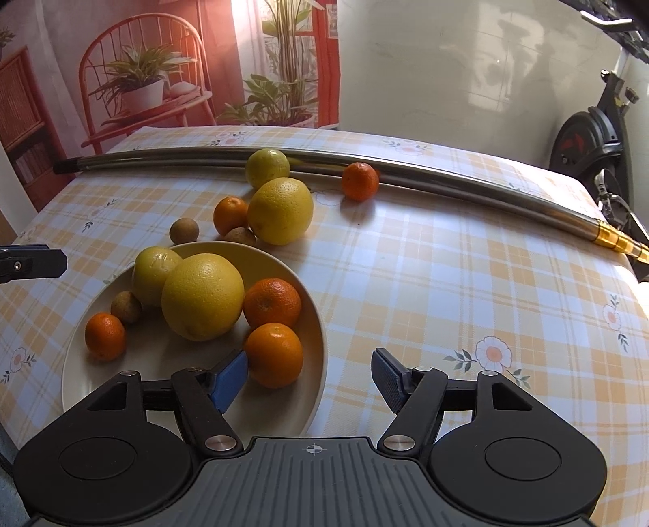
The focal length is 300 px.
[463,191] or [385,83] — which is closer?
[463,191]

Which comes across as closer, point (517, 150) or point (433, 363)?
point (433, 363)

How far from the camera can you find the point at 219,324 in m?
0.180

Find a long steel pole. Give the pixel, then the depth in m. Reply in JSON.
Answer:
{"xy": [446, 181], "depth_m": 0.289}

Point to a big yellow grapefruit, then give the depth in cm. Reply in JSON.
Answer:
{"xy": [203, 296], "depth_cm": 17.5}

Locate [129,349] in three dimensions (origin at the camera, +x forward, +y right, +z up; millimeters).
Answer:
(202, -140, -51)

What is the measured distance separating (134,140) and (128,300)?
49.4 cm

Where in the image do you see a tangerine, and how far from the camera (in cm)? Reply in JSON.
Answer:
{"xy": [360, 181], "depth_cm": 28.4}

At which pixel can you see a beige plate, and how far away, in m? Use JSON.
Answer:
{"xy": [312, 324], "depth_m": 0.188}

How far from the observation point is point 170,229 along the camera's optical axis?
0.271 metres

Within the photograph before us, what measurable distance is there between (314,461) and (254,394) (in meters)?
0.136

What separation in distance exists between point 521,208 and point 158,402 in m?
0.361

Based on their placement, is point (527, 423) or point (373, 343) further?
point (373, 343)

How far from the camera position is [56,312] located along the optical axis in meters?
0.235

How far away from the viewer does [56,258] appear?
0.151m

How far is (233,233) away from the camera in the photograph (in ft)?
0.819

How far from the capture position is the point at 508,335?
197mm

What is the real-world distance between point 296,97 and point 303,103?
0.039 m

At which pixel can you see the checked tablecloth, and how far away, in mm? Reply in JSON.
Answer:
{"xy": [467, 284], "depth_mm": 230}

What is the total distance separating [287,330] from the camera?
0.565 feet

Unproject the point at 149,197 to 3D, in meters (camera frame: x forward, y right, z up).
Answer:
(0.347, -0.211, 0.114)

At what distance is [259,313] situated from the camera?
0.188 metres

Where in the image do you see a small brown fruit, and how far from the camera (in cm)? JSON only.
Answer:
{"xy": [126, 307], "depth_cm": 20.3}
